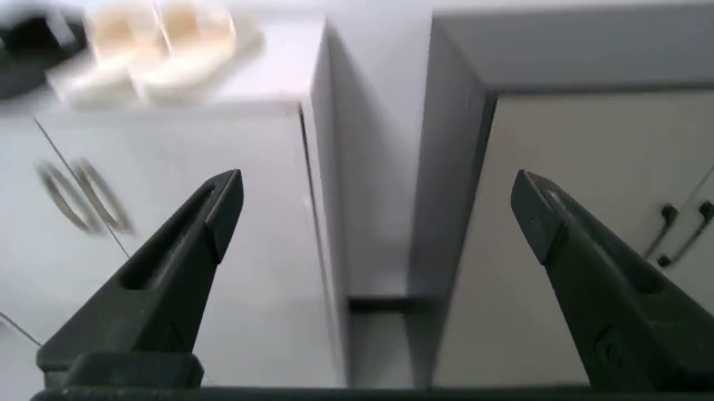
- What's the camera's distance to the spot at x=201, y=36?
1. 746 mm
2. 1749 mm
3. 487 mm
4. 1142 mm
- 3
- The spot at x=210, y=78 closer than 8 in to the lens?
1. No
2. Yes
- 1
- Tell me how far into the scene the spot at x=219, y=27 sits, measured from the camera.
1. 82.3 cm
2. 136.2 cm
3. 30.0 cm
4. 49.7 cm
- 4
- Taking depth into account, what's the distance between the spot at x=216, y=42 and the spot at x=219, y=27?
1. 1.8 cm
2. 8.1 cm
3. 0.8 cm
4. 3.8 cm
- 4
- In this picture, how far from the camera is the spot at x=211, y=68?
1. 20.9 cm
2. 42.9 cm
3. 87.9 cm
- 2
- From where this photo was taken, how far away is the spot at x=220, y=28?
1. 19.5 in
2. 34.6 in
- 1
